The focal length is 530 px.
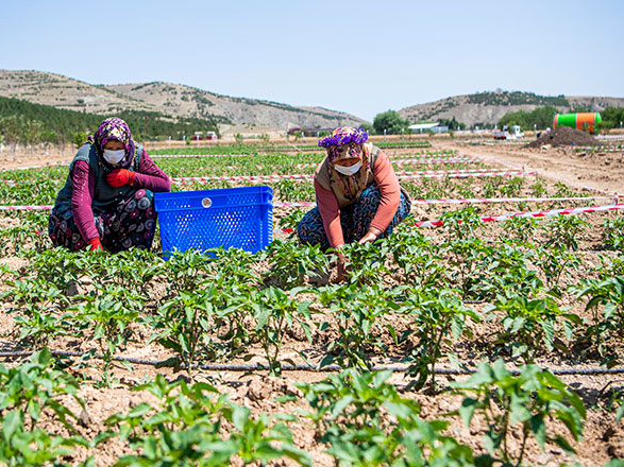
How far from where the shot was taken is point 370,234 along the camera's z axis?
4087 mm

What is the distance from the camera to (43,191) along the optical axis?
981 cm

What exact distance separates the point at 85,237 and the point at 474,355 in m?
3.16

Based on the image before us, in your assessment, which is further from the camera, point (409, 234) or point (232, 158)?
point (232, 158)

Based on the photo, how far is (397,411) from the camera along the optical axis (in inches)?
63.0

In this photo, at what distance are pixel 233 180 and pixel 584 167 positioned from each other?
11703 millimetres

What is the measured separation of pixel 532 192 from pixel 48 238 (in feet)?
28.3

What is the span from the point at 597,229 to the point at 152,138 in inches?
2417

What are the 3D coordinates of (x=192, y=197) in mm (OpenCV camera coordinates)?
(-1015, -303, 4449)

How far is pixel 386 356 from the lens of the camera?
9.87 feet

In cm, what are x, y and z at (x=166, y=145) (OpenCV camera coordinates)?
(-1459, -877, 5212)

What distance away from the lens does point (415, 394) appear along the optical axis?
2.62m

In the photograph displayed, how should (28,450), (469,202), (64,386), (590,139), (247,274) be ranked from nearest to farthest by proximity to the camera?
(28,450), (64,386), (247,274), (469,202), (590,139)

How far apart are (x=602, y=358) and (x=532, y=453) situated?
1149 mm

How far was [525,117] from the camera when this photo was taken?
77.2 metres

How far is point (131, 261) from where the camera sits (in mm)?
3570

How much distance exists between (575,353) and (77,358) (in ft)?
9.43

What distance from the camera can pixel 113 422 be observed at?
5.86 feet

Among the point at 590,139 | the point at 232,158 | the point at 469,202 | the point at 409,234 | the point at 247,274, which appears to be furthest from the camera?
the point at 590,139

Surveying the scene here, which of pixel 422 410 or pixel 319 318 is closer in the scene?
pixel 422 410

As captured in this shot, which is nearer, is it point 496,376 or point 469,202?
point 496,376

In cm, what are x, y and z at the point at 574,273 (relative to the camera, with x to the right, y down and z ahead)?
(223, 34, 471)

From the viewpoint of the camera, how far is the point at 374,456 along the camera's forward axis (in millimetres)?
1507
